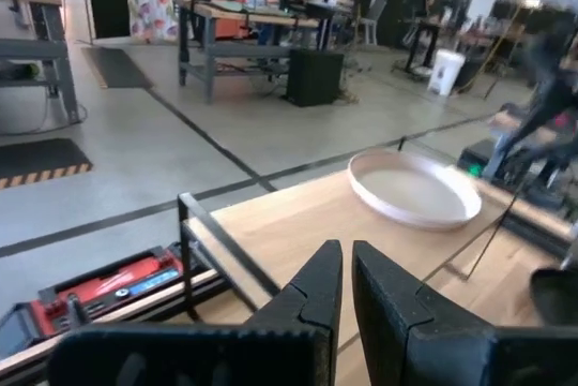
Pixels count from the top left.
[INFO] hand lateral shift for the white plate near column 414, row 190 (centimetres): right: 12.9
[INFO] the white plate near column 414, row 190 forward distance from tips along the gripper's pointing direction (centimetres): 38.1
